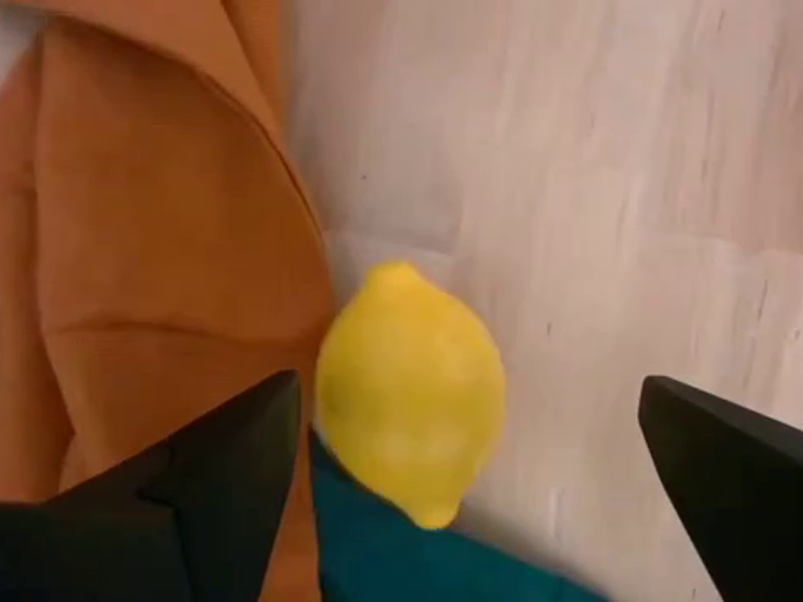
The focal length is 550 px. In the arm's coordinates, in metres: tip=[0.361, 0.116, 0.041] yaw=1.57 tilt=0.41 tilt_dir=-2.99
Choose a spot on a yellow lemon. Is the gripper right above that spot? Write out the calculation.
Yellow lemon: at (410, 393)
Going straight down, the gripper lands at: (467, 395)
Gap right in the image ≈ -0.011 m
Gap up in the image ≈ 0.000 m
Image right, in the arm's axes = (cos(yaw), sin(yaw)) = (cos(1.57), sin(1.57)) = (0.001, 1.000)
Image up, in the arm's axes = (-sin(yaw), cos(yaw)) = (-1.000, 0.001)
Move = gap right × image right + gap up × image up = -0.011 × (0.001, 1.000) + 0.000 × (-1.000, 0.001) = (0.000, -0.011) m
New position = tip + move = (0.361, 0.116) + (0.000, -0.011) = (0.361, 0.105) m
Length of the move = √(0.000² + (-0.011)²) = 0.011 m
Lined up (within 0.02 m)? 0.011 < 0.02, so yes
